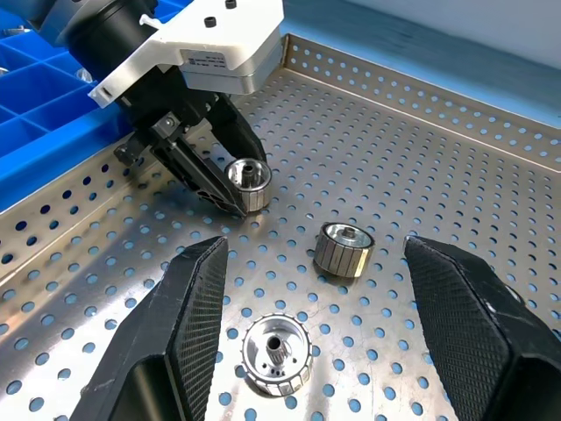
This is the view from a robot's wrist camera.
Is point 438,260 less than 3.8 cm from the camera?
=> No
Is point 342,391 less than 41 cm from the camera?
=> Yes
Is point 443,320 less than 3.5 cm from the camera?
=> No
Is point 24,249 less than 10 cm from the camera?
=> No
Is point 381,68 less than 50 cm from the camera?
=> Yes
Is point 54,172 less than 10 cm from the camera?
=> No
